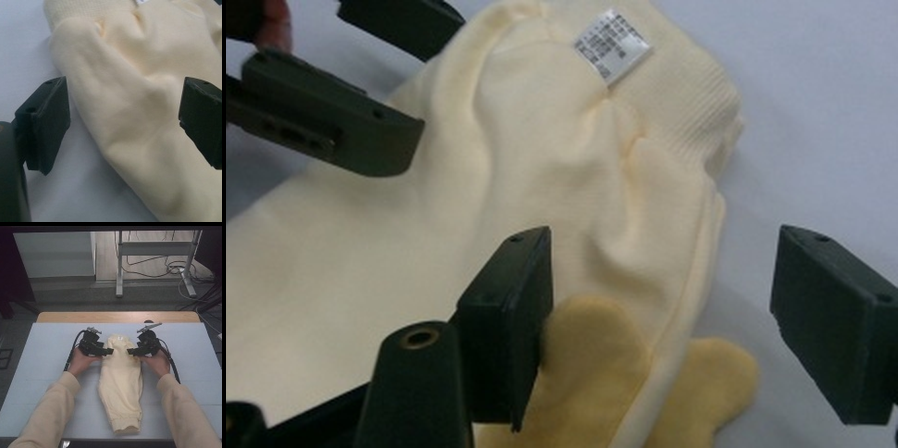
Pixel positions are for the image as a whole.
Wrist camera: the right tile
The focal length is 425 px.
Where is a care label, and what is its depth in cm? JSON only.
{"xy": [612, 46], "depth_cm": 12.0}
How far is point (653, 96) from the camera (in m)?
0.100
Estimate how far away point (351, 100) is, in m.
0.122
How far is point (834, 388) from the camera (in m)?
0.076
